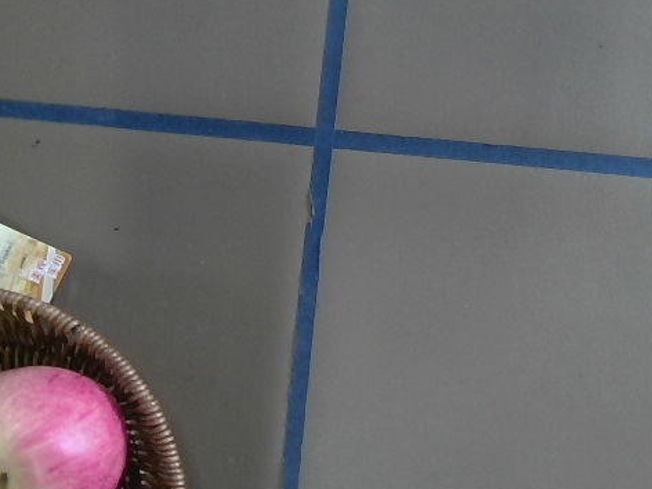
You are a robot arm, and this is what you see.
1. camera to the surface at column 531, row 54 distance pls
The surface at column 531, row 54 sits about 0.337 m away.
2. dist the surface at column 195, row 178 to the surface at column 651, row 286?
0.251 m or so.
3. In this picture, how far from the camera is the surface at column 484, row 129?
Approximately 0.340 m.
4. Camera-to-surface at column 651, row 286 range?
Around 0.333 m.
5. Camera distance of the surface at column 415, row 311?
Estimated at 0.344 m.
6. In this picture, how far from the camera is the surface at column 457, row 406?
About 0.342 m from the camera.
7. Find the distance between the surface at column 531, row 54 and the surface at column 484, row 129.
I'd say 0.046 m.
